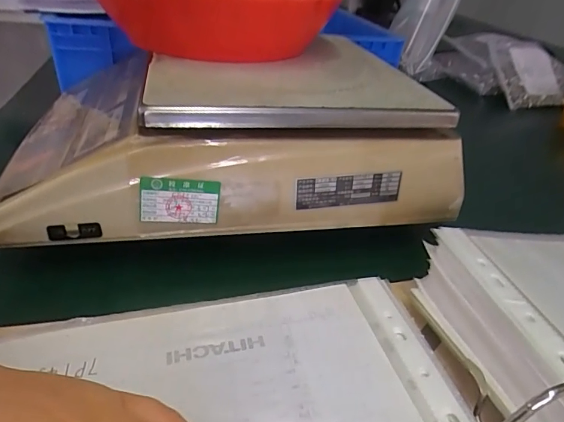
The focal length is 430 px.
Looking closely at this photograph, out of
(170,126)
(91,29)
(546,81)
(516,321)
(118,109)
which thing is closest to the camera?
(516,321)

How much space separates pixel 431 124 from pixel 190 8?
0.182 meters

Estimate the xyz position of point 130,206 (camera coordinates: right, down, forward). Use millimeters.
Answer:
(-93, -3, 267)

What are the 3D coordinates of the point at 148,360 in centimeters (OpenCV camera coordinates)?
(-6.4, 7.1, 20.6)

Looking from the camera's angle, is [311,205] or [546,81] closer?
[311,205]

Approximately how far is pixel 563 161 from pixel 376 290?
0.510m

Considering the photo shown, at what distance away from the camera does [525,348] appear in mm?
188

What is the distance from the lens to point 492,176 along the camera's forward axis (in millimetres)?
660

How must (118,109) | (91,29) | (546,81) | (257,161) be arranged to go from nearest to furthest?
1. (257,161)
2. (118,109)
3. (91,29)
4. (546,81)

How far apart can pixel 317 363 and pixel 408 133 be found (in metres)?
0.165

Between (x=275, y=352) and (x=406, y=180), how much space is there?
158 mm

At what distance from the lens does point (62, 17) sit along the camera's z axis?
0.429 m

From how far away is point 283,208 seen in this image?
29.3cm

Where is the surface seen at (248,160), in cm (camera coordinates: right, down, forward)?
(-2.1, -3.2, 27.5)

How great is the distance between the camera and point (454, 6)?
0.687m

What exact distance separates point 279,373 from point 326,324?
40 millimetres

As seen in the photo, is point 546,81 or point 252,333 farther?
point 546,81

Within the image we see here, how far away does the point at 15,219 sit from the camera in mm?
259

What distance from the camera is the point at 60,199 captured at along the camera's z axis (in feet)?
0.852

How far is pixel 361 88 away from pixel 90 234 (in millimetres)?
210

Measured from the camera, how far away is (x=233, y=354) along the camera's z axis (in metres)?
0.208

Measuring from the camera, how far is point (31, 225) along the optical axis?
0.262 meters
